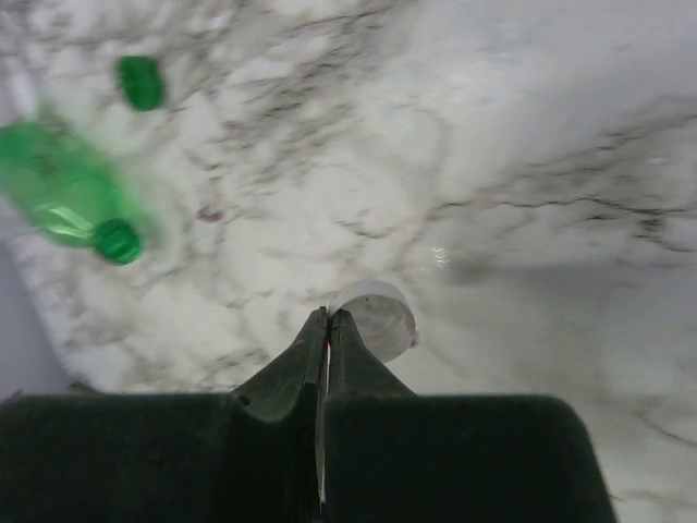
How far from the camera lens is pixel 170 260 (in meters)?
0.313

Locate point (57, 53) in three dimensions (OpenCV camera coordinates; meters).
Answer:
(-0.220, -0.157, 0.314)

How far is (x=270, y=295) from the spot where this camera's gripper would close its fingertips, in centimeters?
11.0

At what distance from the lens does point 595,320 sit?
0.468ft

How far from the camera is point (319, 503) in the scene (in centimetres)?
8.1

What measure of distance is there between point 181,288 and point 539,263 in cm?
25.6

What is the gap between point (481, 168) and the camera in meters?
0.149

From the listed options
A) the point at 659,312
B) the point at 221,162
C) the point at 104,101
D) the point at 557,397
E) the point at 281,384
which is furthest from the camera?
the point at 104,101

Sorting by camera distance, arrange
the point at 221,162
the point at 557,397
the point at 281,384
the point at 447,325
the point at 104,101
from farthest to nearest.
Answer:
the point at 104,101 → the point at 221,162 → the point at 447,325 → the point at 557,397 → the point at 281,384

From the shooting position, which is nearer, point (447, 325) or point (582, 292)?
point (582, 292)

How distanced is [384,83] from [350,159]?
0.035 meters

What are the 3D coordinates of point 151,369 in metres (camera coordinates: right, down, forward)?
(-0.195, 0.102, 0.413)

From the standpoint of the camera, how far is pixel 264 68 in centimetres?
19.5

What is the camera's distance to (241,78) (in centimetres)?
20.6

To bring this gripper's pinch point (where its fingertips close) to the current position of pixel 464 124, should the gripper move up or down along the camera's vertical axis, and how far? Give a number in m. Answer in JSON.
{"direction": "up", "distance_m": 0.068}

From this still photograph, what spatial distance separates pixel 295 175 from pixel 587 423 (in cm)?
16.0

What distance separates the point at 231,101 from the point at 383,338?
0.146 meters

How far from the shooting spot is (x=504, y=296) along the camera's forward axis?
16.0cm

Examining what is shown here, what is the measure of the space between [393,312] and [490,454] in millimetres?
116

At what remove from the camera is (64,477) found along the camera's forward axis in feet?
0.100

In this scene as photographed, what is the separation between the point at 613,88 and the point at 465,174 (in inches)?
2.00

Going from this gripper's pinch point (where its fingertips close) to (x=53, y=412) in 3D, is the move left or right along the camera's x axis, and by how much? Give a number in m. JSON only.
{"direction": "left", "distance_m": 0.018}

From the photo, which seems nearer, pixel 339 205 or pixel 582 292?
pixel 582 292

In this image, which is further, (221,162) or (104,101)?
(104,101)

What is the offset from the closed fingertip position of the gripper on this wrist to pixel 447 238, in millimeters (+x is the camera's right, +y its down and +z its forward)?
(43, -30, 18)

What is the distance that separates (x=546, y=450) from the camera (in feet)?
0.102

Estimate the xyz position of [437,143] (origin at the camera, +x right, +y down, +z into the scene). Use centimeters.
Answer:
(3.1, -4.4, 15.6)
